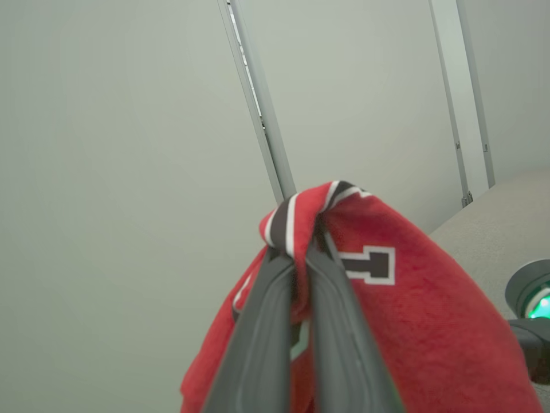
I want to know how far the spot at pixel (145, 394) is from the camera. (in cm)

63.7 cm.

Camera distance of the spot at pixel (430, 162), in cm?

121.4 cm.

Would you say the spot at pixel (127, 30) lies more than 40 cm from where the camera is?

Yes.

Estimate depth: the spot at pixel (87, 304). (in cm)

58.0 cm.

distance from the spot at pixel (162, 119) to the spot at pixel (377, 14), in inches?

35.1 in.

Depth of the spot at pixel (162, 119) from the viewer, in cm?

64.0 cm.

